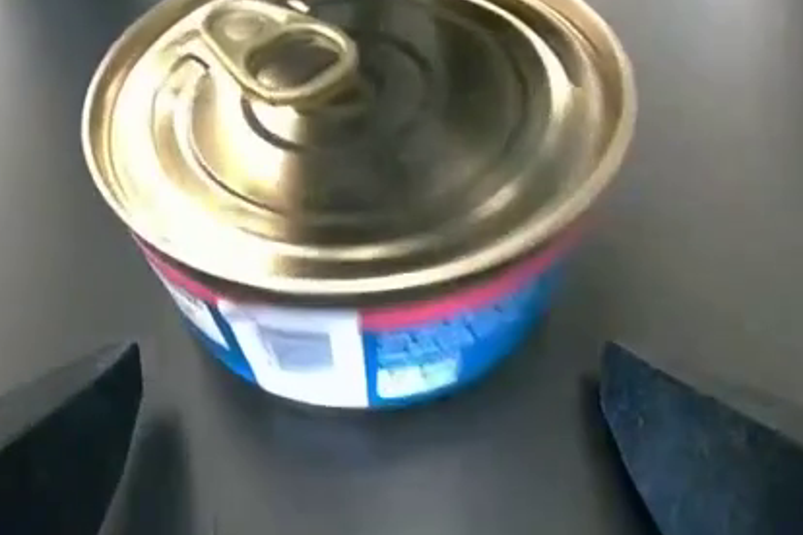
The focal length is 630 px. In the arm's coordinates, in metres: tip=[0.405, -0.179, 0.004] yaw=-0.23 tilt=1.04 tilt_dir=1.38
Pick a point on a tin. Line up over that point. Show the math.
Tin: pixel (359, 115)
Going straight down, the gripper lands at: (373, 365)
Error right in the picture ≈ -0.001 m
Error up in the picture ≈ 0.022 m
Picture right, in the arm's axes = (cos(yaw), sin(yaw)) = (cos(-0.23), sin(-0.23)) = (0.974, -0.228)
Picture up, in the arm's axes = (-sin(yaw), cos(yaw)) = (0.228, 0.974)
Move = error right · picture right + error up · picture up = -0.001 · (0.974, -0.228) + 0.022 · (0.228, 0.974) = (0.004, 0.022) m
New position = tip + move = (0.405, -0.179) + (0.004, 0.022) = (0.409, -0.157) m
Distance to move = √(0.004² + 0.022²) = 0.022 m
Lined up before the move (within 0.02 m)? 0.022 ≥ 0.02, so no
